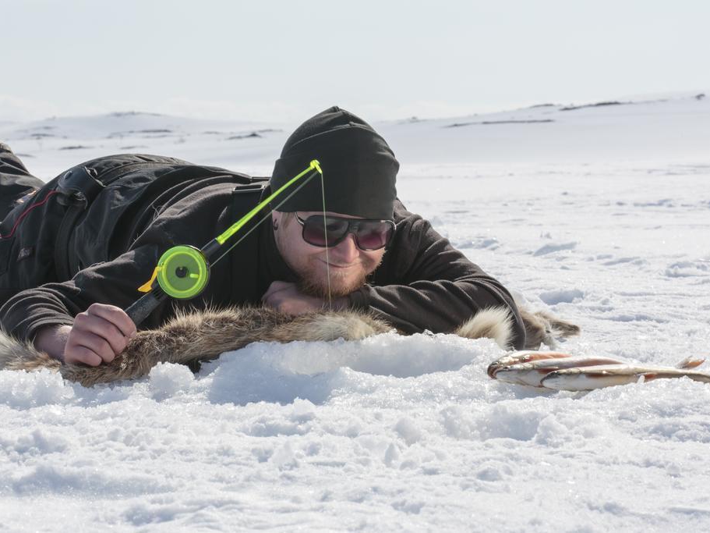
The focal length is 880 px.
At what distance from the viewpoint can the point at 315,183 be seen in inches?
124

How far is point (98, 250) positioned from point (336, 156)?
48.4 inches

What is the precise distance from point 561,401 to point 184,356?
117cm

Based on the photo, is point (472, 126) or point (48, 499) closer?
point (48, 499)

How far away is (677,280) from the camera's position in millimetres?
5141

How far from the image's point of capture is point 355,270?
314 cm

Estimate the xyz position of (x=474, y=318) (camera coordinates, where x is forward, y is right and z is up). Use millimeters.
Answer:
(3099, 422, -185)

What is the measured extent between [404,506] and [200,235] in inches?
69.7

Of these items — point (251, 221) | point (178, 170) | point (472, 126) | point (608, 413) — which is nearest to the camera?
point (608, 413)

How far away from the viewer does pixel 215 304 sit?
10.5 ft

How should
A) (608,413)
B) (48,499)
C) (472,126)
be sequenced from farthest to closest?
(472,126)
(608,413)
(48,499)

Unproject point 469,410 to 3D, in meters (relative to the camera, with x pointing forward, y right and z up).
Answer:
(2.18, 0.29, -0.36)

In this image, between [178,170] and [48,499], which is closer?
[48,499]

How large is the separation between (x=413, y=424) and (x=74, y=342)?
112cm

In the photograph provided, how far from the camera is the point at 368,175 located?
3161 mm

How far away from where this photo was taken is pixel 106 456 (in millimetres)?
1949

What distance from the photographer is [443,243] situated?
356cm

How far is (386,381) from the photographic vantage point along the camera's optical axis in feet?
8.08

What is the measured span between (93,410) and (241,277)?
108 cm

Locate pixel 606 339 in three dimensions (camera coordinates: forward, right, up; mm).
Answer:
(3724, 1068, -311)

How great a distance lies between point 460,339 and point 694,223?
569 cm

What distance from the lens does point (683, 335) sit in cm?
375
